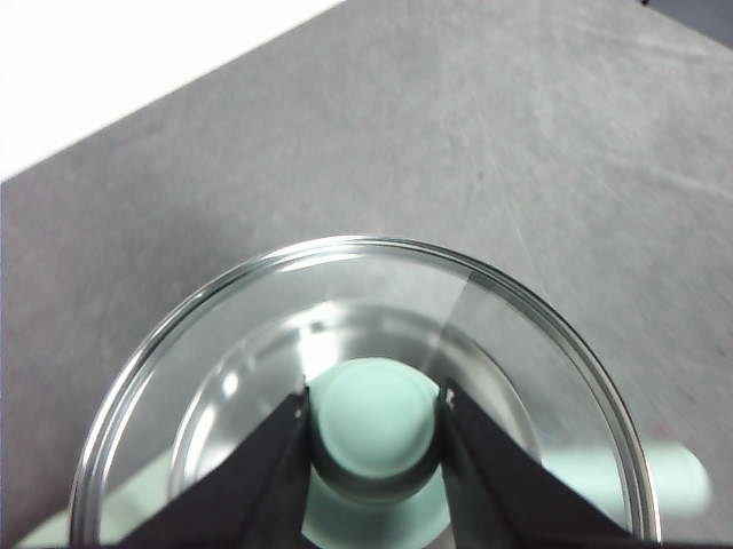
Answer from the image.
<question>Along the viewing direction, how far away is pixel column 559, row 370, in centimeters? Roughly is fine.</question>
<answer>17cm</answer>
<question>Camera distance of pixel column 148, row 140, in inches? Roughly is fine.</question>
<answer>19in</answer>
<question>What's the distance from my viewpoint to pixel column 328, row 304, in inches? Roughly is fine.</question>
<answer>7in</answer>
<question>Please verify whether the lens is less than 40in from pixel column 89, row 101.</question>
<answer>Yep</answer>
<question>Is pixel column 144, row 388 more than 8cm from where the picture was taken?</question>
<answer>Yep</answer>
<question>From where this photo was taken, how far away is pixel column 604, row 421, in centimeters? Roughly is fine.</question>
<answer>16cm</answer>
